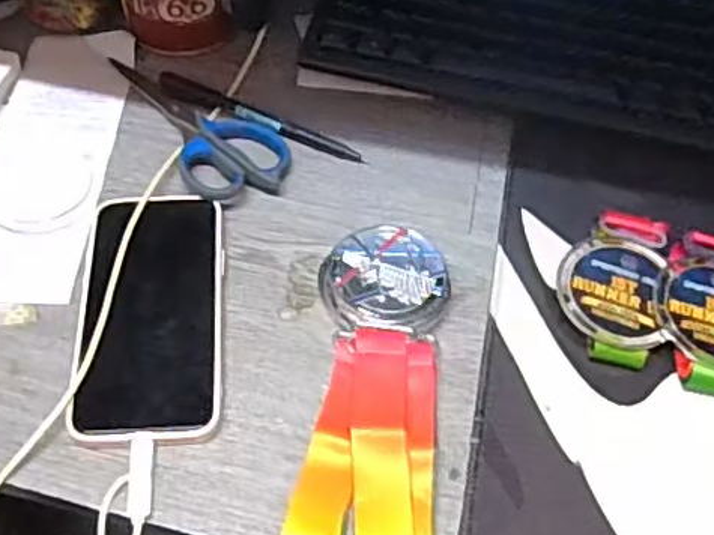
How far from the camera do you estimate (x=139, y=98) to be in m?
0.534

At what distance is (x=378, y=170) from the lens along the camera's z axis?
509 millimetres

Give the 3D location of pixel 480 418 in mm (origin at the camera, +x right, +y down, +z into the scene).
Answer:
(58, 72, 421)

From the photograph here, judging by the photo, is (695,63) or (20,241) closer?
(20,241)

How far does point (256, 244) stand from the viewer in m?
0.475

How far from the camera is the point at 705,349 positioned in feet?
1.409

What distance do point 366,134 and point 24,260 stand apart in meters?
0.223

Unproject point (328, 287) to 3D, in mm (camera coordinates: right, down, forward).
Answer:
(-17, 10, 452)

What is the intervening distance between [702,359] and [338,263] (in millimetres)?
185

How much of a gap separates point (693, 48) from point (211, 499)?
399 mm

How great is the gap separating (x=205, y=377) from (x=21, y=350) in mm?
99

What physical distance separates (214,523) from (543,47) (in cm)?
34.8

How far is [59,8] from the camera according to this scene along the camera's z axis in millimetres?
549

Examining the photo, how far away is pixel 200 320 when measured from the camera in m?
0.431

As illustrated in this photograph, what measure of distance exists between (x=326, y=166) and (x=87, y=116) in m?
0.159

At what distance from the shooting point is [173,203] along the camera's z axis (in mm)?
471

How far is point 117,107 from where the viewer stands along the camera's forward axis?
20.77 inches

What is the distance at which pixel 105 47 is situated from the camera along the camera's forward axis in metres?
0.556

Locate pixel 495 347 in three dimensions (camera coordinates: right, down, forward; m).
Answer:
(0.069, 0.040, 0.445)
